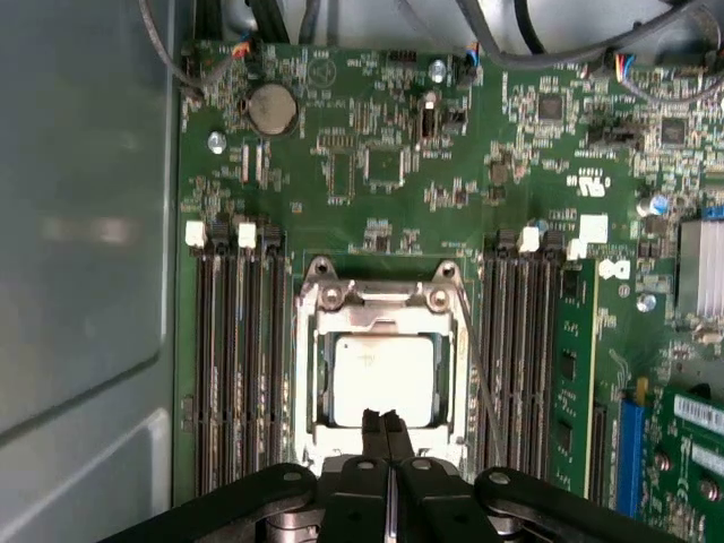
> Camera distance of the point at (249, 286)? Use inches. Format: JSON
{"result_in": 7.6}
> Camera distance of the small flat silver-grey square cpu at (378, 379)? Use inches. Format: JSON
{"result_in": 7.6}
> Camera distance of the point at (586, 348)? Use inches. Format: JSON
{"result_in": 6.9}
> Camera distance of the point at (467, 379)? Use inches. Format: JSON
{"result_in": 7.9}
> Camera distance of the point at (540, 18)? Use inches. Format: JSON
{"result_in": 8.3}
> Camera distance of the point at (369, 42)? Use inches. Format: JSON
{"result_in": 8.3}
